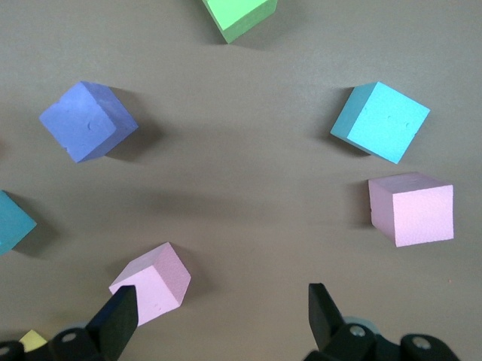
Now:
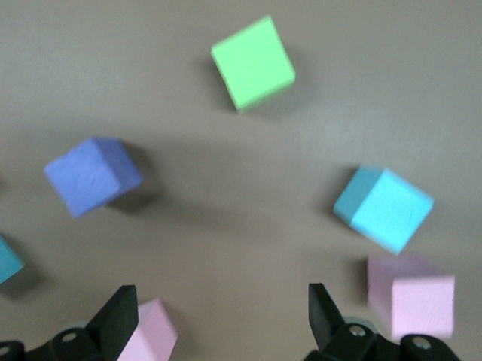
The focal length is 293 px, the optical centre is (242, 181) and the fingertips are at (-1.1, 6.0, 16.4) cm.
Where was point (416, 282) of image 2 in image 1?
[415, 195]
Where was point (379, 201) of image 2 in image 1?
[374, 114]
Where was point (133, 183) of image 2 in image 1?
[129, 128]
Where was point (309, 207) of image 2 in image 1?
[307, 135]
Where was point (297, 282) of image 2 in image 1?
[301, 212]
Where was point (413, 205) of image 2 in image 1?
[409, 115]
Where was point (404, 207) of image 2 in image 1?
[400, 117]
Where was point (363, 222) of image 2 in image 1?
[360, 136]
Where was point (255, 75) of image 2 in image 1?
out of view
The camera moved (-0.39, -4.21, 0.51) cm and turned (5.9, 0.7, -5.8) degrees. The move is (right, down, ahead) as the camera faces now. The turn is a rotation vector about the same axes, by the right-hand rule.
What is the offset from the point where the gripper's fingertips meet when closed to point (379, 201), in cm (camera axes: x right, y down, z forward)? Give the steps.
In image 1: (374, 114)
Lens distortion: small
With the camera's turn undone = (374, 114) rotated by (-5.9, -0.7, 5.8) degrees = (372, 158)
Shift in y = 158 − 201 = -43 px
Pixels from centre = 158 − 181 = -23 px
Depth = (focal length × move down − pixels from centre × move ahead) / shift = (293 × (-4.21) − (-23) × 0.51) / (-43) = (-1233.53 − (-11.73)) / (-43) = -1221.8 / (-43) = 28.4 cm
Right of the camera = (x − centre x) × depth / focal length = (379 − 242) × 28.4 / 293 = 13.3 cm
Down from the camera = (y − centre y) × depth / focal length = (201 − 181) × 28.4 / 293 = 1.9 cm
From the fingertips = (right, down, depth) − fingertips = (13.3, 1.9, 28.4) − (-1.1, 6.0, 16.4) = (14.4, -4.1, 12.0) cm
Would closing now pinch that exact spot? no
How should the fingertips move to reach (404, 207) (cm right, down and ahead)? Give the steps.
In image 1: (400, 117)
Lens distortion: small
With the camera's turn undone = (400, 117) rotated by (-5.9, -0.7, 5.8) degrees = (397, 164)
Shift in y = 164 − 207 = -43 px
Pixels from centre = 164 − 181 = -17 px
Depth = (focal length × move down − pixels from centre × move ahead) / shift = (293 × (-4.21) − (-17) × 0.51) / (-43) = (-1233.53 − (-8.67)) / (-43) = -1224.86 / (-43) = 28.5 cm
Right of the camera ≈ 16.0 cm
Down from the camera ≈ 2.5 cm
From the fingertips = (right, down, depth) − fingertips = (16.0, 2.5, 28.5) − (-1.1, 6.0, 16.4) = (17.1, -3.5, 12.1) cm
Would closing now pinch that exact spot? no
